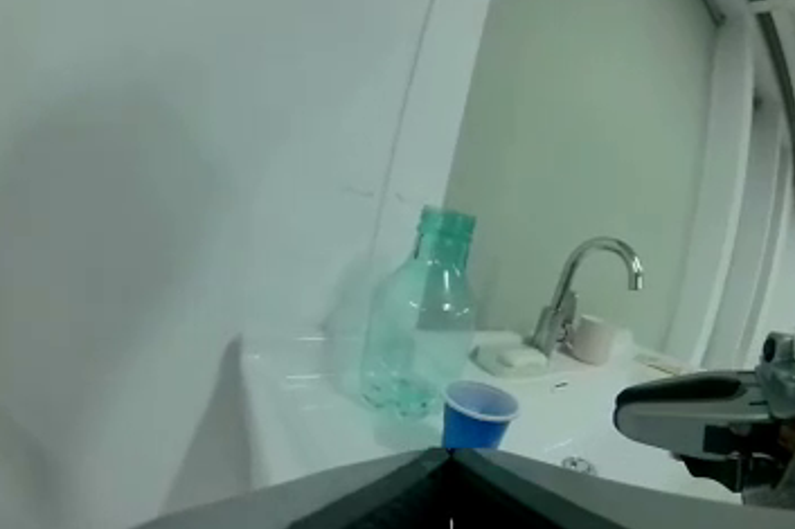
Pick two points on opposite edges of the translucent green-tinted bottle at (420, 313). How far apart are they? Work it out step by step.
Real size: about 12.1 cm
Endpoints: (371, 305), (474, 322)
Size in the image = sqrt((474 - 371)^2 + (322 - 305)^2) = 104 px
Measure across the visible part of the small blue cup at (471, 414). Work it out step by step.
Real size: about 6.1 cm
Endpoints: (445, 413), (515, 417)
Size in the image = sqrt((515 - 445)^2 + (417 - 413)^2) = 70 px
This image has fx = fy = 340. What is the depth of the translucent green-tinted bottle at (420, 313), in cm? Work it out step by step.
Distance = focal length * real size / size in the image = 340 * 12.1 / 104 = 39.6 cm
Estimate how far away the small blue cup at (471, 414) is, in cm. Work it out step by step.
Distance = focal length * real size / size in the image = 340 * 6.1 / 70 = 29.6 cm
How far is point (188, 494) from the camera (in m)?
0.381
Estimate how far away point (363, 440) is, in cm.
31.7
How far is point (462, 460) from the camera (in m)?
0.098
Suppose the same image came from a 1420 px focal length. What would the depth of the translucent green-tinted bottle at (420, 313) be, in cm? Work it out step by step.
Distance = focal length * real size / size in the image = 1420 * 12.1 / 104 = 165.2 cm
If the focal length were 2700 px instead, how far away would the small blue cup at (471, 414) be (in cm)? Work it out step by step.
Distance = focal length * real size / size in the image = 2700 * 6.1 / 70 = 235.3 cm
